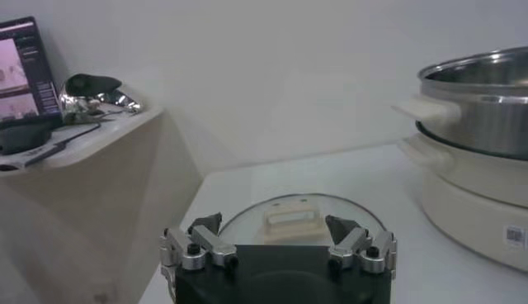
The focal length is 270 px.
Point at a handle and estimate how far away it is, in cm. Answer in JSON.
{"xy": [430, 156], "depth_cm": 34.5}
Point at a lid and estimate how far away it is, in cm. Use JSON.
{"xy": [283, 220], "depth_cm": 41.8}
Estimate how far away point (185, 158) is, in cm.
75.7
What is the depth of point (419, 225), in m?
0.420
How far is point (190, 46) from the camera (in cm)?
65.0
